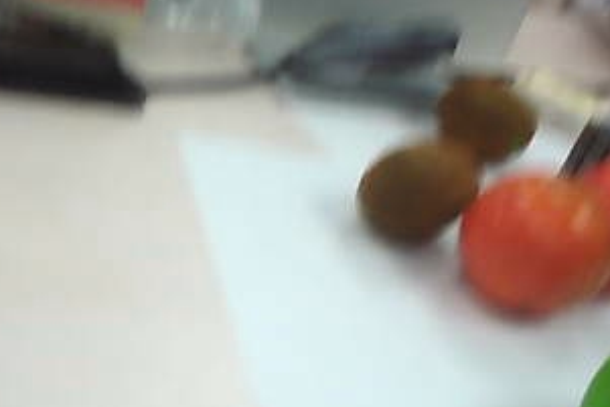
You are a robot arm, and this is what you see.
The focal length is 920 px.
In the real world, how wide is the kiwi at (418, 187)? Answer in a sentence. My estimate is 6.7 cm.
